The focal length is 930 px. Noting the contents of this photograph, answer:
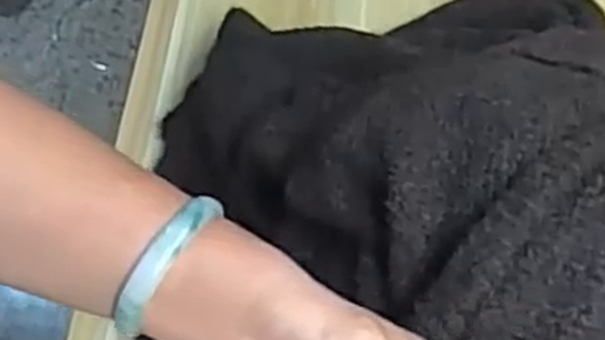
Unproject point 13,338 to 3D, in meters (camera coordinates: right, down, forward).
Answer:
(-0.423, 0.247, 1.460)

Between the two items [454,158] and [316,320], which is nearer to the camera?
[316,320]

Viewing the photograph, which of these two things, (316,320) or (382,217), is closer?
(316,320)

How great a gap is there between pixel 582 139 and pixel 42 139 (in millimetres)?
275

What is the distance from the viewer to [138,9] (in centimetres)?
178.4

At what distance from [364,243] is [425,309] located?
72 millimetres

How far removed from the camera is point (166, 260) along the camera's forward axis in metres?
0.409

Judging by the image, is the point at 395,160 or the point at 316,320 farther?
the point at 395,160

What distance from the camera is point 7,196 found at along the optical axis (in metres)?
0.405

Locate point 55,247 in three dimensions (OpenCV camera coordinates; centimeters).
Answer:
(-10.3, 3.2, 41.0)

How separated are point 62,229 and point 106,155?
38 mm

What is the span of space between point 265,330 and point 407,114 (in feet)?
0.563

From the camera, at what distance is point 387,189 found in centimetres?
51.5

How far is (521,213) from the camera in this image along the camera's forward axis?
47.6 cm

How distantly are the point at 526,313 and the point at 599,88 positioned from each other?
152 millimetres

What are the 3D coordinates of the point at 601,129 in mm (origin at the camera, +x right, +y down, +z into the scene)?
(165, -22, 499)

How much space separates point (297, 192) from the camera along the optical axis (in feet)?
1.911

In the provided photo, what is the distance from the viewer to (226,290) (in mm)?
413

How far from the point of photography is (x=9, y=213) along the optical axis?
407mm

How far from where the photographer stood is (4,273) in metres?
0.429

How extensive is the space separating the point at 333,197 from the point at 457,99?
3.70 inches
